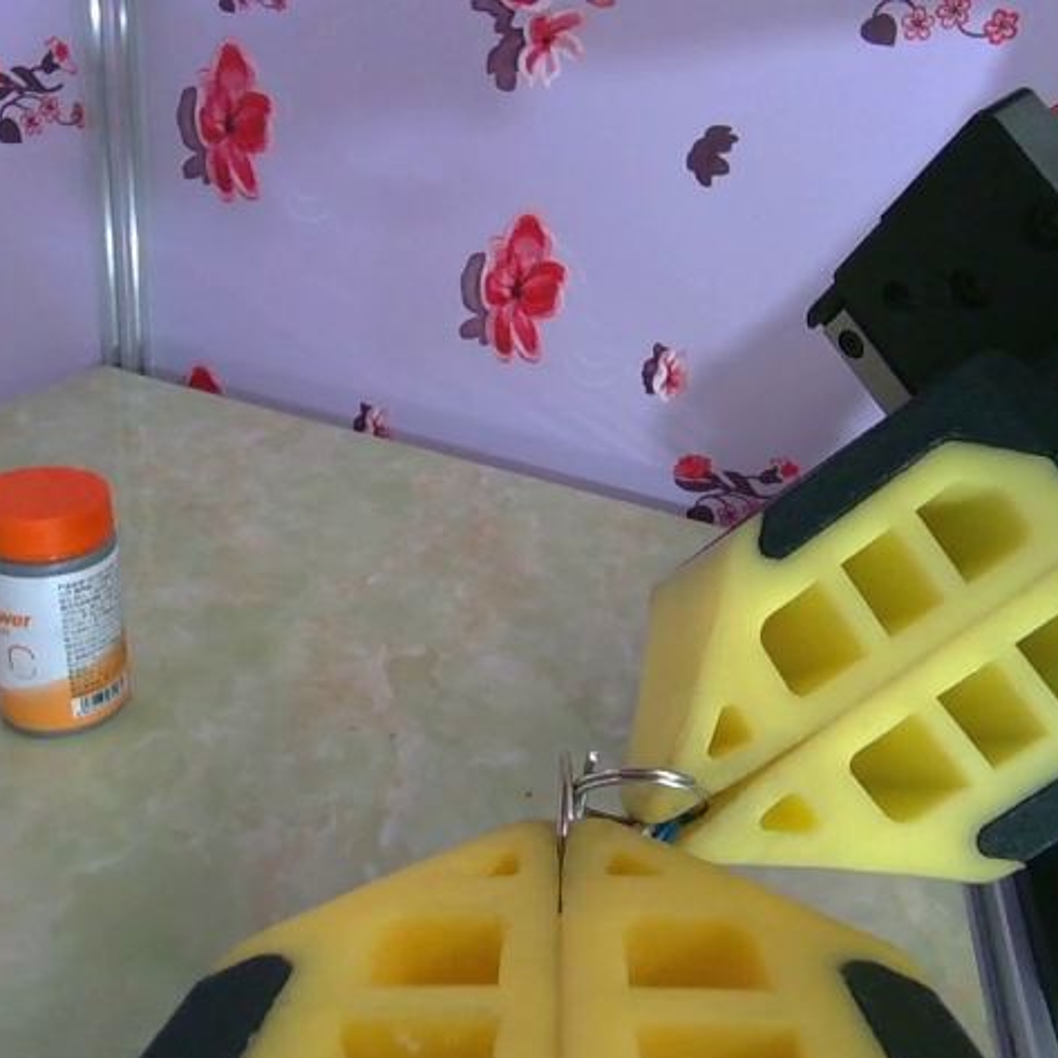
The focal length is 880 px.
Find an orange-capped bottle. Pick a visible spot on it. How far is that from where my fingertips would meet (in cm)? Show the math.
Where the fingertips would meet: pixel (560, 811), depth: about 9.5 cm
Orange-capped bottle: pixel (41, 520), depth: about 33.9 cm
Forward = object depth - fingertip depth = 33.9 - 9.5 = 24.4 cm
Right of the fingertips: about -19.9 cm
Down from the fingertips: about -3.6 cm
Total distance = sqrt(forward^2 + right^2 + down^2) = sqrt(24.4^2 + (-19.9)^2 + (-3.6)^2) = 31.7 cm
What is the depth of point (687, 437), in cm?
72.6
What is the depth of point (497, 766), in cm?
41.4
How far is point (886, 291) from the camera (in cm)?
14.1
